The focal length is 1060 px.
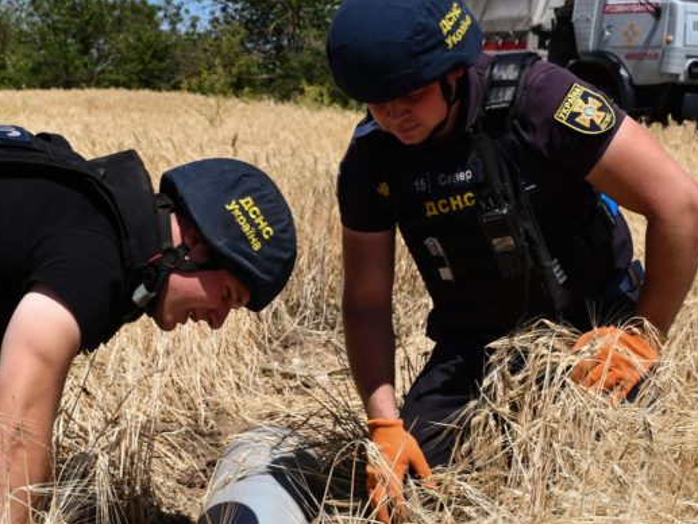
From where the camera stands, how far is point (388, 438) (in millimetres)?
3028

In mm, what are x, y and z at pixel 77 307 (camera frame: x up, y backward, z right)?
(-92, -2123, -557)

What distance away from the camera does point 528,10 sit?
18140mm

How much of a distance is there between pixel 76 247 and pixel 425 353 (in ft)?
9.81

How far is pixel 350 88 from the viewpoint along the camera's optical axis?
283 centimetres

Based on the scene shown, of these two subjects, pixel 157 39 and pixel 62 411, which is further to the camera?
pixel 157 39

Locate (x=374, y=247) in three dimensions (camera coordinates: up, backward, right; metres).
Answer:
(0.04, -3.32, 0.08)

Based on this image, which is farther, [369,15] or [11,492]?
[369,15]

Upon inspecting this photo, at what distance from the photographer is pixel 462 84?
317cm

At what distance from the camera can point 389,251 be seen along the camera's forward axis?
335 cm

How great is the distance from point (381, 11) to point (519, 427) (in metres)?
1.12

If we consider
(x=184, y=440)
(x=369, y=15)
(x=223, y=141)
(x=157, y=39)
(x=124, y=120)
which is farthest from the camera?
(x=157, y=39)

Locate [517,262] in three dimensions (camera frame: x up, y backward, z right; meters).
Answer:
(0.00, -3.20, 0.49)

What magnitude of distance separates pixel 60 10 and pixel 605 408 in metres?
49.9

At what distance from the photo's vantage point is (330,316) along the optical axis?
5468mm

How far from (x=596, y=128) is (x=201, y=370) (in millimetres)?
1929

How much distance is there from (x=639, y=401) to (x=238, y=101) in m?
19.0

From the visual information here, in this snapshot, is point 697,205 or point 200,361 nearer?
point 697,205

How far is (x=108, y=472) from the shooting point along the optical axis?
261cm

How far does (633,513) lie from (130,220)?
1242mm

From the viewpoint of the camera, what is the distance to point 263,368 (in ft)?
15.7

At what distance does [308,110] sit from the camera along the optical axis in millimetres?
19463

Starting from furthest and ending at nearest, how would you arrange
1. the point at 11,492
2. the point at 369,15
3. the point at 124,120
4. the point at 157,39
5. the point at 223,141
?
1. the point at 157,39
2. the point at 124,120
3. the point at 223,141
4. the point at 369,15
5. the point at 11,492
